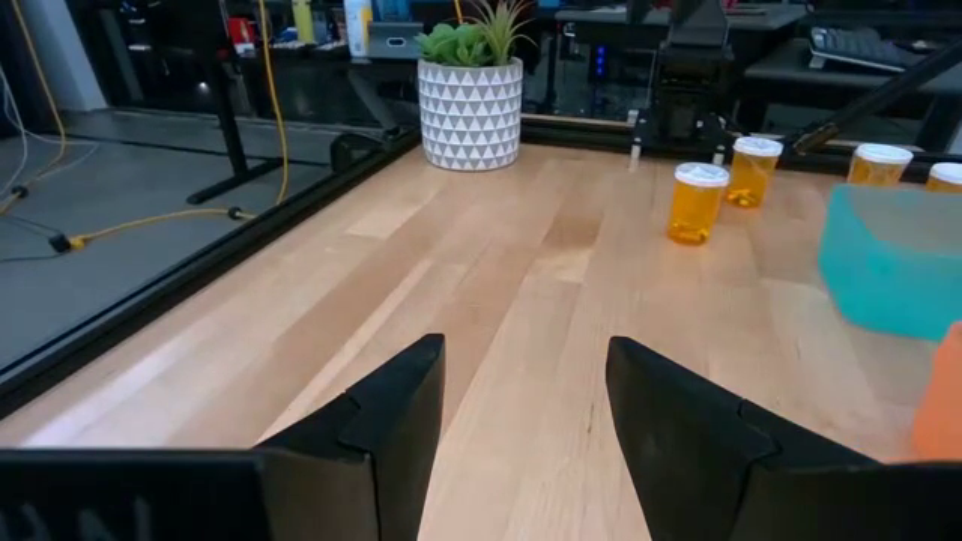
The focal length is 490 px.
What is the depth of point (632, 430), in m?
0.091
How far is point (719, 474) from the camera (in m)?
0.064
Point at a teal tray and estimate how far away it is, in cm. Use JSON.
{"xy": [890, 253], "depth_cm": 31.5}
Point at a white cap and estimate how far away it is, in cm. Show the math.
Location: (702, 175)
Edge pixels: (675, 175), (728, 175)
Size in pixels = 728 - 675 = 53 px
Physical size ≈ 4.6 cm
Depth = focal length * physical size / size in pixels = 490 * 4.6 / 53 = 42.5 cm
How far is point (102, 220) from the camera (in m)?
2.256
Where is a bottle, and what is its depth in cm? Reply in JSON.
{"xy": [358, 47], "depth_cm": 192.9}
